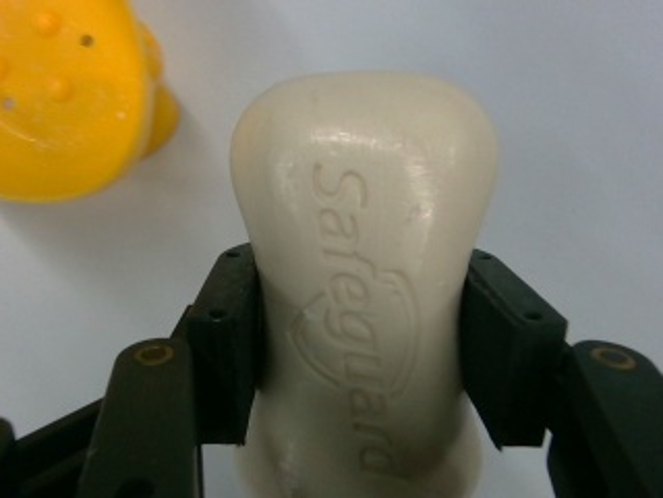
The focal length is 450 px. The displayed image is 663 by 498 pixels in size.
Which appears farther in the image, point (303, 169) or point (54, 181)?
point (54, 181)

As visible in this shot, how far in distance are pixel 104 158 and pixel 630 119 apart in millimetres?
179

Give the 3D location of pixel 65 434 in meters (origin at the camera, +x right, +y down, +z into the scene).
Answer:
(-0.037, 0.026, 0.060)

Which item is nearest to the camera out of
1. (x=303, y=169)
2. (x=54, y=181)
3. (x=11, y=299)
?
(x=303, y=169)

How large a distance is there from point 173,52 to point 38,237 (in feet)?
0.26

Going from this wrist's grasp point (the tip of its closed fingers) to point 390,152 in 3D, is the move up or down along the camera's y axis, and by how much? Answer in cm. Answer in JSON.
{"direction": "up", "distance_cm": 2.3}

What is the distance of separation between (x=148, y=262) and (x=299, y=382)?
0.333ft

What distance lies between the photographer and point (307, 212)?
6.8 centimetres

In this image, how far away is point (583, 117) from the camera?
0.17m

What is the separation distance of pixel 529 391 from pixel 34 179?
129 millimetres

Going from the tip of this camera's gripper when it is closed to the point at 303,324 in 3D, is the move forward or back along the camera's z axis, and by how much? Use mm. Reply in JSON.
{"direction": "back", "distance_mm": 41}

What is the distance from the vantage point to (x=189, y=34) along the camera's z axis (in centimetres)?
15.8

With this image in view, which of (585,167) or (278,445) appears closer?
(278,445)

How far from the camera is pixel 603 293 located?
0.16 meters

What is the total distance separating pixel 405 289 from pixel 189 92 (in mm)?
124

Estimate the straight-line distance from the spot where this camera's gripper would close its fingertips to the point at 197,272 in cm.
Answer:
6.7

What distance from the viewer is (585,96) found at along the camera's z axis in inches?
6.54

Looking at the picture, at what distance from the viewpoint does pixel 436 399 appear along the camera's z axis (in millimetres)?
74

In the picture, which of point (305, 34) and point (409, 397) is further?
point (305, 34)

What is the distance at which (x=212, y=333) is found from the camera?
0.07 metres

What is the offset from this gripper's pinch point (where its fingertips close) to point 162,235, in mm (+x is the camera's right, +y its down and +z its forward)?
(-64, -13, 43)

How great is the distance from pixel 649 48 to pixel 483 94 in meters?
0.06

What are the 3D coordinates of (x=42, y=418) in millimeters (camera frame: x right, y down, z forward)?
(-100, 58, 150)

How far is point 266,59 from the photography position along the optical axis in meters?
0.16

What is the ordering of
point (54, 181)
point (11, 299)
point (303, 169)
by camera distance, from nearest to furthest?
point (303, 169), point (54, 181), point (11, 299)

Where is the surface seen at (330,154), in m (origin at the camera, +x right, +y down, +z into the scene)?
(0.000, -0.014, 0.066)

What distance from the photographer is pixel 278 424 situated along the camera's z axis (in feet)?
0.25
